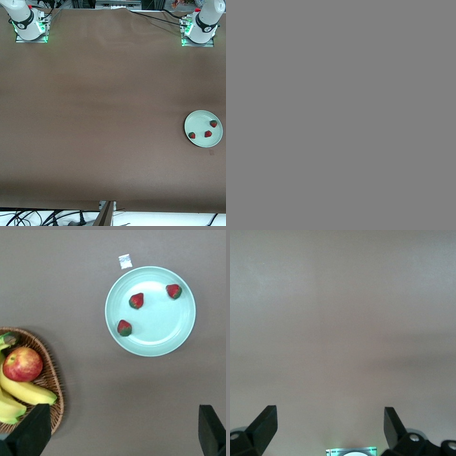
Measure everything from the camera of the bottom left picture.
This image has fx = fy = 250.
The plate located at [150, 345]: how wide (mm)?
199 millimeters
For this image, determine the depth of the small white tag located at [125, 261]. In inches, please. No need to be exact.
22 inches
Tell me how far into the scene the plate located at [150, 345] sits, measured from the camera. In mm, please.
566 millimeters
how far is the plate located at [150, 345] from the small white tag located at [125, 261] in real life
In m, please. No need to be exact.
0.20 meters
